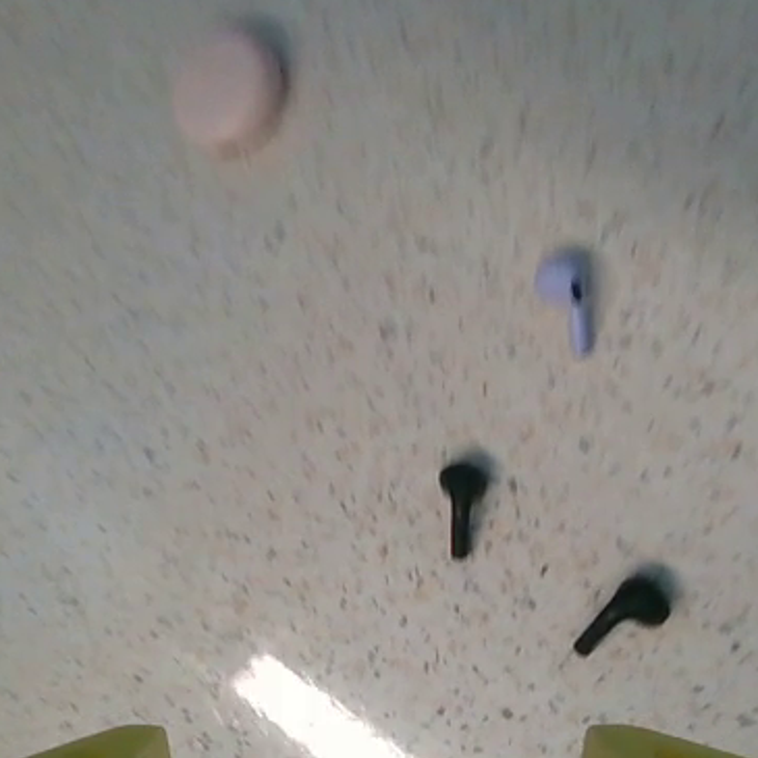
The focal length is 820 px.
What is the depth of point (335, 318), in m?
0.30
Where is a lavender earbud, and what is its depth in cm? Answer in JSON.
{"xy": [572, 295], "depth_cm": 25.2}
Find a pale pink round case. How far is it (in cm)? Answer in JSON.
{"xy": [229, 90], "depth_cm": 31.1}
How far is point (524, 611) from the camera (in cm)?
26.4
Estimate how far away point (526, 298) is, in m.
0.27
